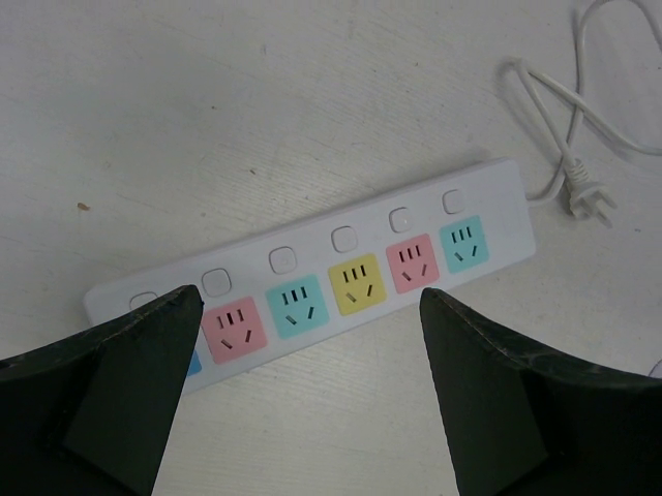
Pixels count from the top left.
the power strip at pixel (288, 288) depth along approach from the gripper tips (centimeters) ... 6.1
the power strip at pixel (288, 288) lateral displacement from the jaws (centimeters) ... left 1.7
